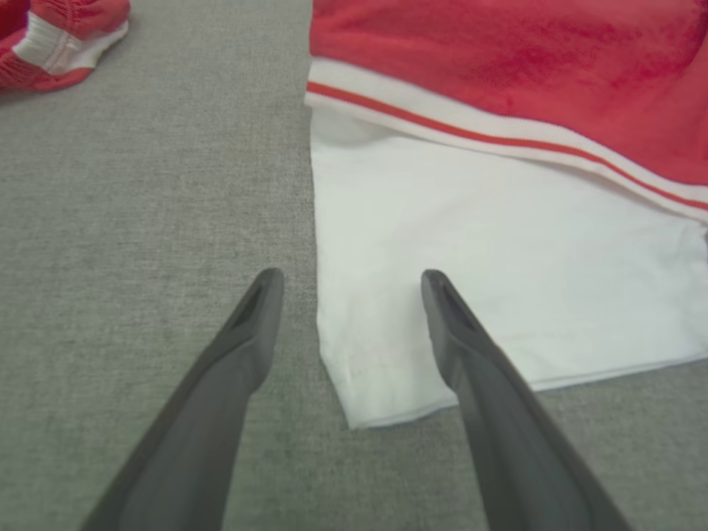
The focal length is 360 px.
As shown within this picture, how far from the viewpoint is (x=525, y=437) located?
60mm

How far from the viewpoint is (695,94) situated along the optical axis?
0.14 m

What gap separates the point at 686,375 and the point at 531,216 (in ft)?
0.22

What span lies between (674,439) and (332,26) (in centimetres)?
16.4

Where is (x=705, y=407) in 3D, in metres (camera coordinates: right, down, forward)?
(0.103, 0.042, 0.099)

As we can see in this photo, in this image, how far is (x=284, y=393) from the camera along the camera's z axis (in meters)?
0.10

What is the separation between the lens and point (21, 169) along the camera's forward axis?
0.15m

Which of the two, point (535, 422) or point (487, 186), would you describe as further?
point (487, 186)

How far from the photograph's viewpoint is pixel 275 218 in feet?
0.43

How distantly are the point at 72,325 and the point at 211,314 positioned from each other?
0.146 ft

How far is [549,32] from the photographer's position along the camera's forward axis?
0.449ft

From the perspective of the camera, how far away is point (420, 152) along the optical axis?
5.70 inches

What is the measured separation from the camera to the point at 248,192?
0.14 meters

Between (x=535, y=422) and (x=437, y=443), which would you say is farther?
(x=437, y=443)

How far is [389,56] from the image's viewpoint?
12.7 centimetres

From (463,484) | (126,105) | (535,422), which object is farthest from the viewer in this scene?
(126,105)

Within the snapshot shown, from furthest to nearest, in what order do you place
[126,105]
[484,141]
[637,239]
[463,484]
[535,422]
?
1. [126,105]
2. [484,141]
3. [637,239]
4. [463,484]
5. [535,422]

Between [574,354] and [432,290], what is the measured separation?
0.05 meters

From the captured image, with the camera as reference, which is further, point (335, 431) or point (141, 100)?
point (141, 100)

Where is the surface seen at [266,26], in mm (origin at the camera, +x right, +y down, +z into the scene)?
(-51, -138, 204)

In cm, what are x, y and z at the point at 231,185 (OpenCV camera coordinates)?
(-4.7, -3.1, 14.0)

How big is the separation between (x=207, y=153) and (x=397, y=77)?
0.268 feet

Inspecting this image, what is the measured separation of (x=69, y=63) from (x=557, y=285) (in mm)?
244
